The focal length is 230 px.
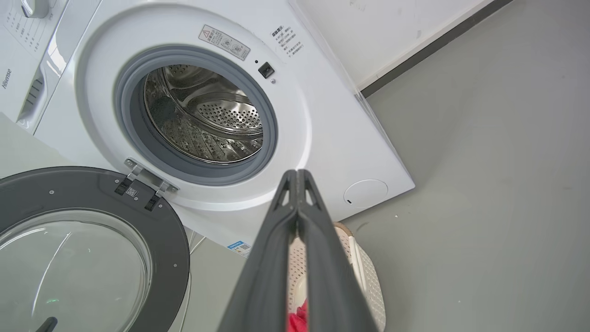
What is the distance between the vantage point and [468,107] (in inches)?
26.26

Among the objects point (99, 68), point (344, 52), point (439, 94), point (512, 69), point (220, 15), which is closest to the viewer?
point (220, 15)

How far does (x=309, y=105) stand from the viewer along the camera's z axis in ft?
1.439

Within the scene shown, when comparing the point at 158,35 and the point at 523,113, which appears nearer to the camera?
the point at 158,35

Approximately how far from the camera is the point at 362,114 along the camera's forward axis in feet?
1.488

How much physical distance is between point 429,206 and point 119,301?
2.500 ft

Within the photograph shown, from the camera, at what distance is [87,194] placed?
478mm

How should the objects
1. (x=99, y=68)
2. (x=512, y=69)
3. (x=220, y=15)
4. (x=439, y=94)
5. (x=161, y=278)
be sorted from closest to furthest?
(x=220, y=15), (x=99, y=68), (x=161, y=278), (x=512, y=69), (x=439, y=94)

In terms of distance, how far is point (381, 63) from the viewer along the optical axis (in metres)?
0.959

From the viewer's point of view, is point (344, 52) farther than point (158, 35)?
Yes

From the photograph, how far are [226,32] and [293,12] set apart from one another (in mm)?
117

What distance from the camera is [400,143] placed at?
2.494 ft

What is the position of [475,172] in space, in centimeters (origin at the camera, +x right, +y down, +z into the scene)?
(45.1, 1.8, 54.6)

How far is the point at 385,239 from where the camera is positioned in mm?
600

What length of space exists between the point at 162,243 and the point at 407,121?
0.843m

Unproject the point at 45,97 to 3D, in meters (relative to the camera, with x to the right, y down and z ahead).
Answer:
(-0.499, -0.137, 0.437)

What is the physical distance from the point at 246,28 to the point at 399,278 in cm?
59.9

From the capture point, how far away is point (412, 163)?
685 millimetres

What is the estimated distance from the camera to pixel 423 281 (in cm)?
48.5

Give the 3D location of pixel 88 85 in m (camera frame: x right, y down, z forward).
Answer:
(-0.402, -0.156, 0.434)

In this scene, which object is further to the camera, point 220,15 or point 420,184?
point 420,184

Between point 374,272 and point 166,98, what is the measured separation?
2.811 feet

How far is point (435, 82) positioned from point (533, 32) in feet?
0.992
